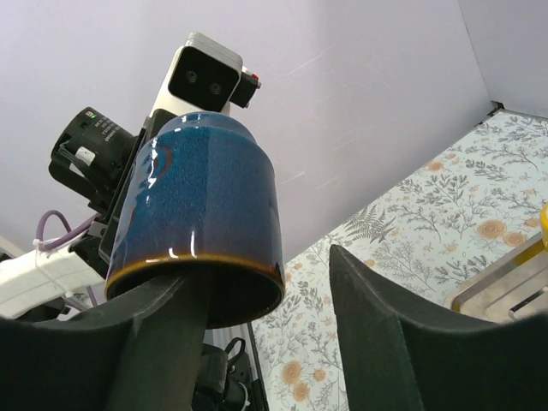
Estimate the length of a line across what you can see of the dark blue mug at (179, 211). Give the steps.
True size ≈ 6.0 cm
Endpoints: (126, 198), (280, 237)
Size in pixels = sqrt((280 - 126)^2 + (237 - 198)^2) = 159 px
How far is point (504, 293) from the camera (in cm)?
45.7
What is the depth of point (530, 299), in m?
0.43
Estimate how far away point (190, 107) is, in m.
0.25
